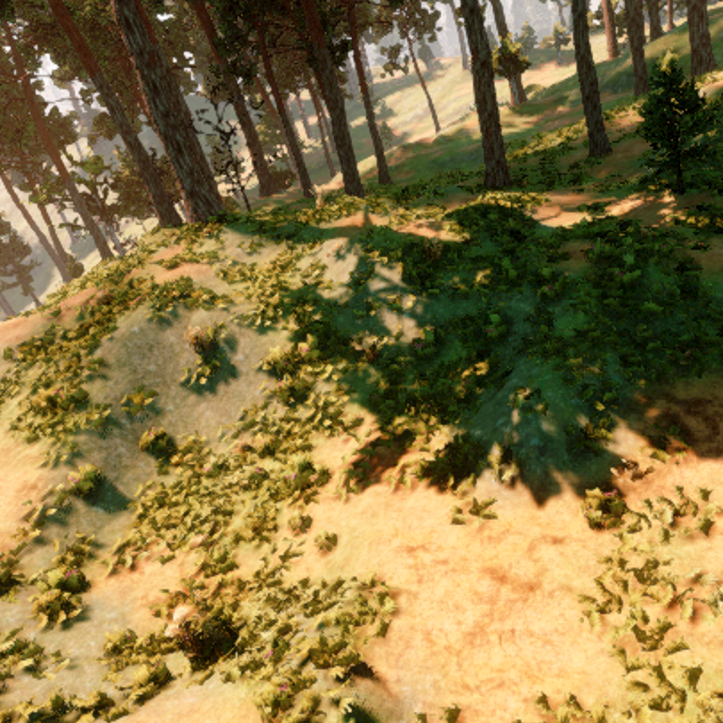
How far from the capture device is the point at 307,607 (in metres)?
8.48

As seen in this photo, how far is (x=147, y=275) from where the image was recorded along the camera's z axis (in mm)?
16550

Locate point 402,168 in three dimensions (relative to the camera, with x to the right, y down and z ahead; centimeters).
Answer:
(312, -1450, 4096)

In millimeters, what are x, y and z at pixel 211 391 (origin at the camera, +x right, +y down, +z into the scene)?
(-3385, 588, 13826)

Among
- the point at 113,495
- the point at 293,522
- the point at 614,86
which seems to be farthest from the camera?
the point at 614,86

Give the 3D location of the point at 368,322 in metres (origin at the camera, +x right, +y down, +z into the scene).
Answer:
(0.22, -1.03, 13.87)

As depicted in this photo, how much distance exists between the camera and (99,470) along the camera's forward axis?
1221 cm

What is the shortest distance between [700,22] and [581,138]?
1555 centimetres

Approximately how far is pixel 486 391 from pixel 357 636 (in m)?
4.95

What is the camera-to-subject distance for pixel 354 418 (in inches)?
486

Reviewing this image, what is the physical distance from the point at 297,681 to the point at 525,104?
4692 cm

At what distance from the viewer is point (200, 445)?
13266mm

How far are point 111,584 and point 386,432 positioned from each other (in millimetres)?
5250

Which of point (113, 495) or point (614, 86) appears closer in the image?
point (113, 495)

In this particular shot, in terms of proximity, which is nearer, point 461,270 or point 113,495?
point 113,495

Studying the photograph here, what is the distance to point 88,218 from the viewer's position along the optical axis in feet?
163

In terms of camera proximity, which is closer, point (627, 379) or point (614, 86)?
point (627, 379)

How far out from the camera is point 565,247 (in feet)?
40.9

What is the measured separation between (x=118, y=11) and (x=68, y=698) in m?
16.2

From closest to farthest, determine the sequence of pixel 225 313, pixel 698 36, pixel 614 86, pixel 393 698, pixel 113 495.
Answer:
pixel 393 698
pixel 113 495
pixel 225 313
pixel 698 36
pixel 614 86

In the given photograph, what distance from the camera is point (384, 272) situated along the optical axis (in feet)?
46.4

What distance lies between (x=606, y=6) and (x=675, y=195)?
50.1 meters

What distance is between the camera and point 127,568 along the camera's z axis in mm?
10914
